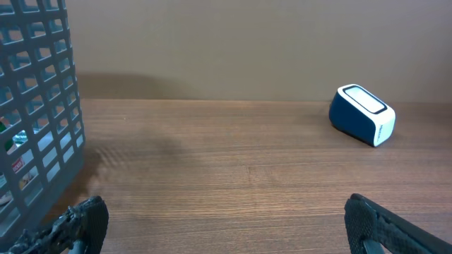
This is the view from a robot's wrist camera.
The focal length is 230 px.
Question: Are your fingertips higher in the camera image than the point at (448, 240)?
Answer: Yes

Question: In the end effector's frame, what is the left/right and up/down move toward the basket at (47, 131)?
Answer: Left by 20.6 centimetres, down by 4.7 centimetres

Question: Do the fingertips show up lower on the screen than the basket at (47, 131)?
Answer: Yes

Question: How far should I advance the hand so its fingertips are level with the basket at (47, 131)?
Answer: 16.1 centimetres

